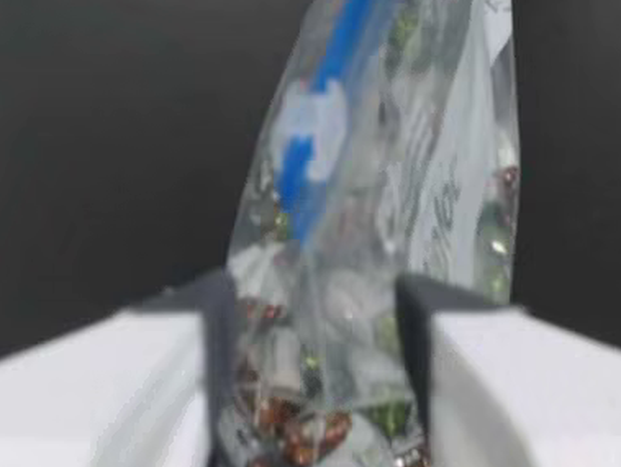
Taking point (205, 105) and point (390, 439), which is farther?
point (205, 105)

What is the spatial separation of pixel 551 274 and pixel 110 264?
0.134 m

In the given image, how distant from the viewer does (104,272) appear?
316 millimetres

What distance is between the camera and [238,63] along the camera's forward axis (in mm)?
374

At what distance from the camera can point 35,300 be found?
1.015 ft

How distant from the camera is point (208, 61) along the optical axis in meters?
0.374

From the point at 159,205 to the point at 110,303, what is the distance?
0.040 m

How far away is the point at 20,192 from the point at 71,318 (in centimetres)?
5.3

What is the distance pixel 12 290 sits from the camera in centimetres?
31.1

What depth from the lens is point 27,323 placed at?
0.998ft

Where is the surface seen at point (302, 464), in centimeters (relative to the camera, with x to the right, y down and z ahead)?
(-0.2, 5.7, 25.9)

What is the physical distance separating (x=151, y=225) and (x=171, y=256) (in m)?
0.014

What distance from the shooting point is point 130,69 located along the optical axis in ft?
1.218

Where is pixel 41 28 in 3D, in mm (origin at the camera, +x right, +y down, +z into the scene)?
(-98, -75, 384)

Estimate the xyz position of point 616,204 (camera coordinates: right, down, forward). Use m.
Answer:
(0.099, -0.010, 0.338)

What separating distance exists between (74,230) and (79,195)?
1.4cm

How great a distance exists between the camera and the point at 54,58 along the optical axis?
1.228ft

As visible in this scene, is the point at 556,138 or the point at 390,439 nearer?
the point at 390,439

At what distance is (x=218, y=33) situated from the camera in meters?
0.384

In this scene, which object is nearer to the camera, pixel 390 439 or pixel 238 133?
pixel 390 439

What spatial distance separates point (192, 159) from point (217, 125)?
0.057 feet
